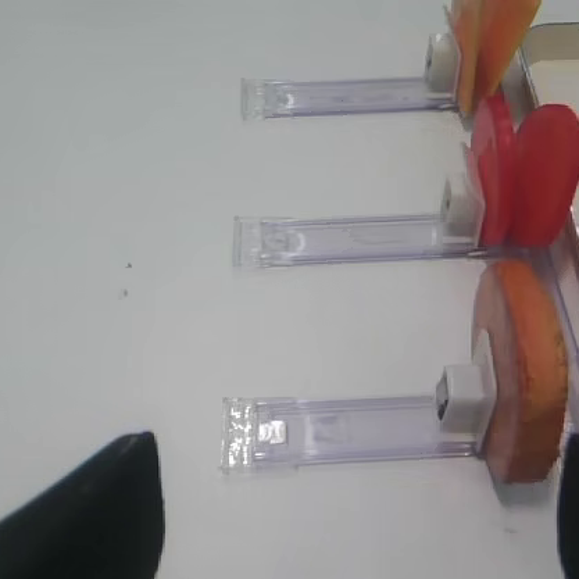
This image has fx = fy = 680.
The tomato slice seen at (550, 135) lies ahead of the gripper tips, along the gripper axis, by 26.3 cm.
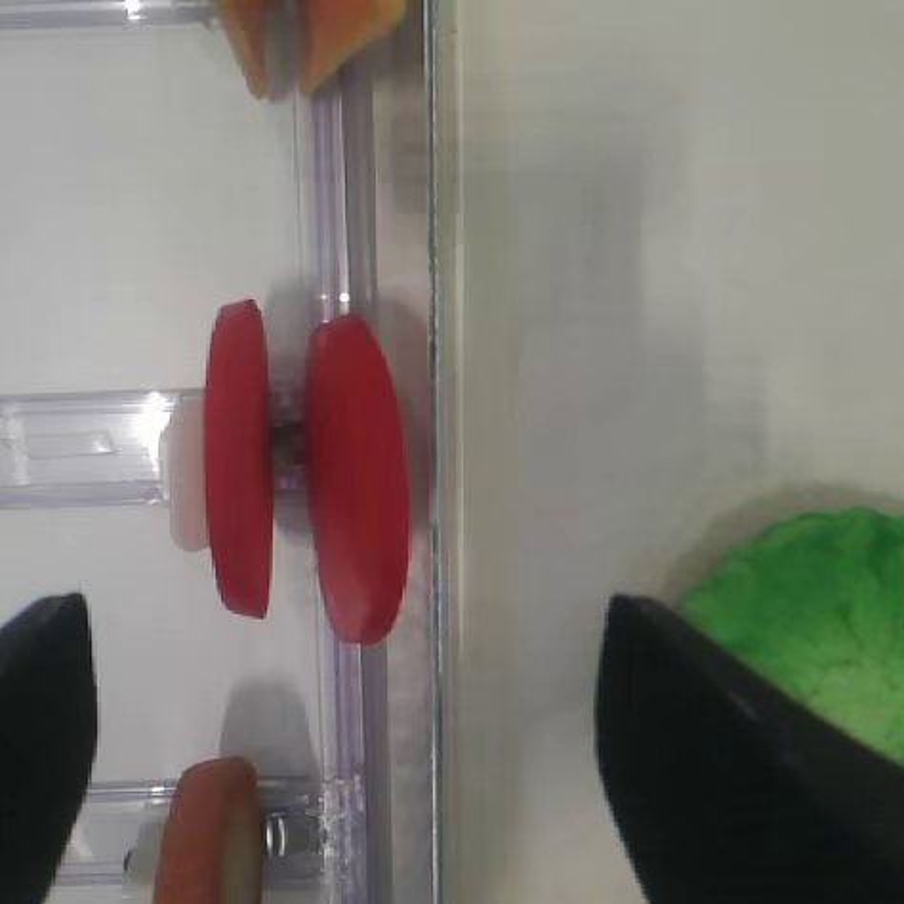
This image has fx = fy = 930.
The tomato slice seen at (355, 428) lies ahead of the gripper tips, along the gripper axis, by 9.1 cm.
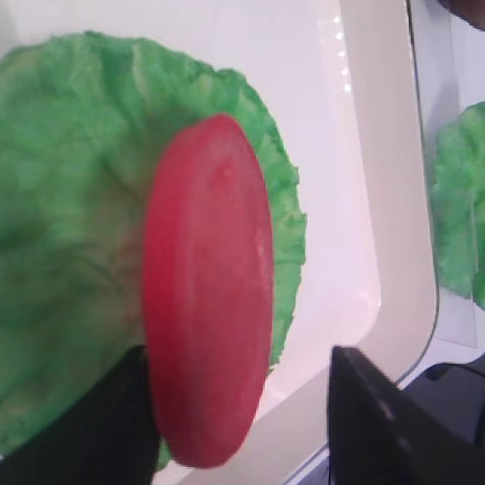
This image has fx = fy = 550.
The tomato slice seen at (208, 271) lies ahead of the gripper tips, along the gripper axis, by 0.6 cm.
